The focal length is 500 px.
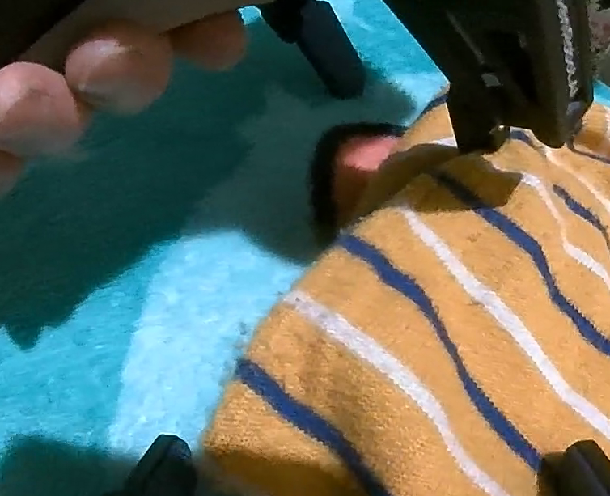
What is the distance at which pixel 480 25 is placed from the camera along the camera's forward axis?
0.307ft

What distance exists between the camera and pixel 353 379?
98 mm

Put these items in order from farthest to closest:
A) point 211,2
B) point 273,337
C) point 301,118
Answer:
point 301,118 → point 273,337 → point 211,2

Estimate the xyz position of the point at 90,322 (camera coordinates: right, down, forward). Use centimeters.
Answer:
(-5.8, 1.8, 12.4)

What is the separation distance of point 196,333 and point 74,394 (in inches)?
1.45

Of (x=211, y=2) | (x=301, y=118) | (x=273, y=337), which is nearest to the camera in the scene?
(x=211, y=2)

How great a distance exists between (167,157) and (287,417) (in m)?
0.103

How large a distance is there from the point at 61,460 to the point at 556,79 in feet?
0.469

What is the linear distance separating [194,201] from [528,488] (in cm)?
12.5

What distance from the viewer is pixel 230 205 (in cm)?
15.8

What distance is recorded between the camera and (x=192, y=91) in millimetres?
189

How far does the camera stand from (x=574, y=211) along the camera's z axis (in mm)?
145

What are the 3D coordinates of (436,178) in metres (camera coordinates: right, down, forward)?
(0.037, -0.020, 0.138)

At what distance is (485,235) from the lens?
0.125m

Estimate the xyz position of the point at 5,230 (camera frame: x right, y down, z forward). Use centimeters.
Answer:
(-9.4, -0.8, 13.5)

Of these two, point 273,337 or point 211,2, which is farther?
point 273,337

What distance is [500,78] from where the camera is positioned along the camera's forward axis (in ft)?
0.347

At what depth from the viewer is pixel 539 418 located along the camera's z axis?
10.0cm

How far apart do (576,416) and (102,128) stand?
0.577 feet

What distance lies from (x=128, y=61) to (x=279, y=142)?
0.103 meters

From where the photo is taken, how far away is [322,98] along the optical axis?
20.1cm

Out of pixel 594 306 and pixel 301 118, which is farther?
pixel 301 118

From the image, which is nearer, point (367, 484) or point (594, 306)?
point (367, 484)
